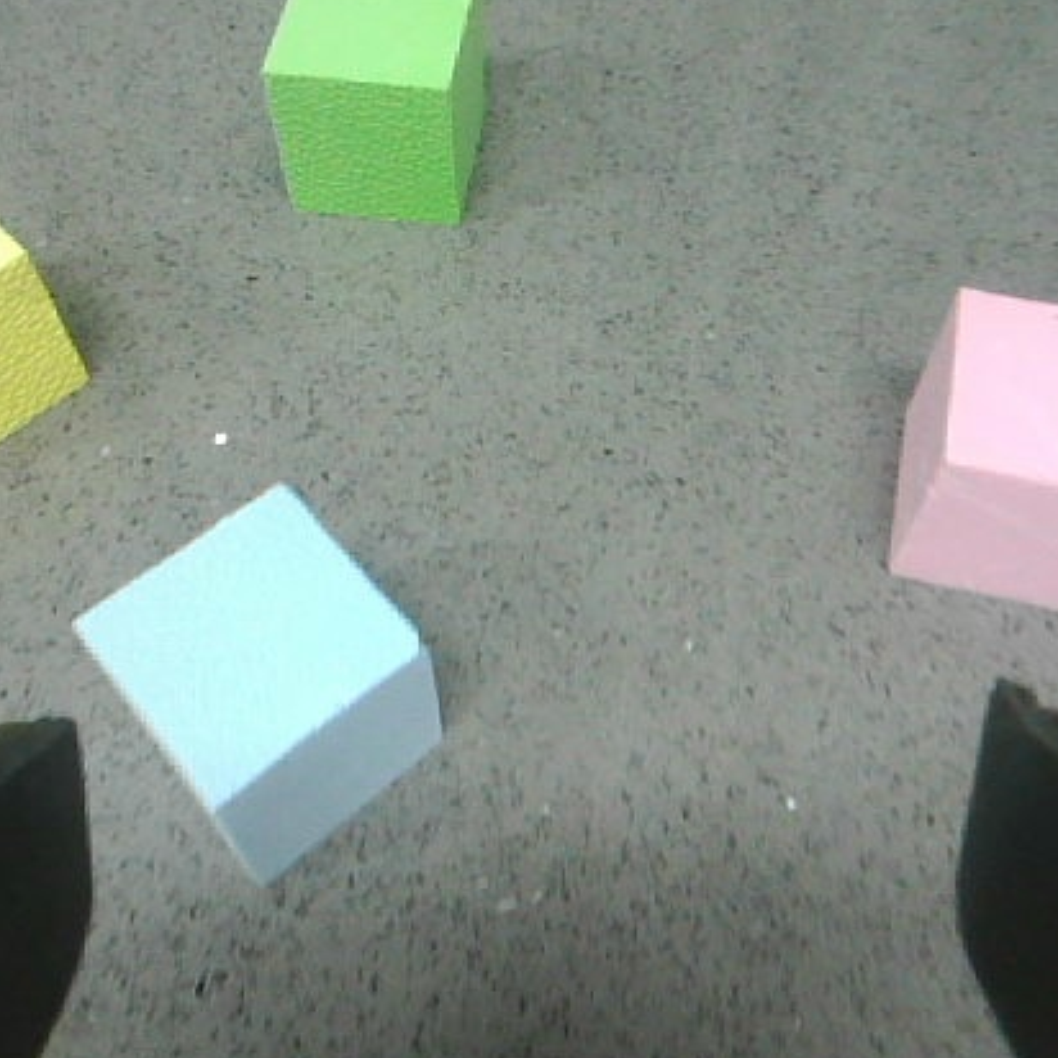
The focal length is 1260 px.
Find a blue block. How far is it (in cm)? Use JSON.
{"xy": [263, 661], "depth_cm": 28.9}
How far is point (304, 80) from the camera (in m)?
0.398
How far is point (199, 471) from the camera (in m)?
0.390
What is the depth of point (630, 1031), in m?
0.303
